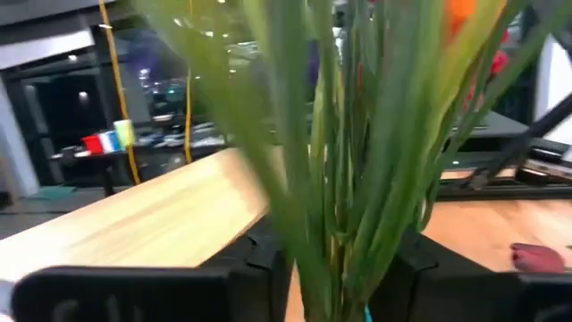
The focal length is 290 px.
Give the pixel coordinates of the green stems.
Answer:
(344, 180)

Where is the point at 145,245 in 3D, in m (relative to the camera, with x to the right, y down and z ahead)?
(-0.100, 0.057, 0.200)

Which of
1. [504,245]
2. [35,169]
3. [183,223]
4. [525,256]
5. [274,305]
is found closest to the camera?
[274,305]

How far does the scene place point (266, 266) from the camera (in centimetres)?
6.0

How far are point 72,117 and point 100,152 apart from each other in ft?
6.450

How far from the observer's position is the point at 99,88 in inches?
131.47

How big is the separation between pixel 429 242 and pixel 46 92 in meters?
4.555

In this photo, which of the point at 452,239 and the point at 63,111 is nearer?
the point at 452,239

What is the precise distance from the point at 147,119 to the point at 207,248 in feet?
11.852

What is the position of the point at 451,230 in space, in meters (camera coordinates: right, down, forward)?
(0.253, 0.103, 0.446)

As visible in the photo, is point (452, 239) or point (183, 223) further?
point (452, 239)

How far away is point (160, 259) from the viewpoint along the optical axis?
7.16 inches

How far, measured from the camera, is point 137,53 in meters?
3.203

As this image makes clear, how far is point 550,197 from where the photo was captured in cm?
50.2

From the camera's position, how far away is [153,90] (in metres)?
3.291

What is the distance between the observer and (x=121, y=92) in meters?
3.274

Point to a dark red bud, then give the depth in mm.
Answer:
[536, 258], 317 mm

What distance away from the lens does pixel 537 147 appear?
0.307m
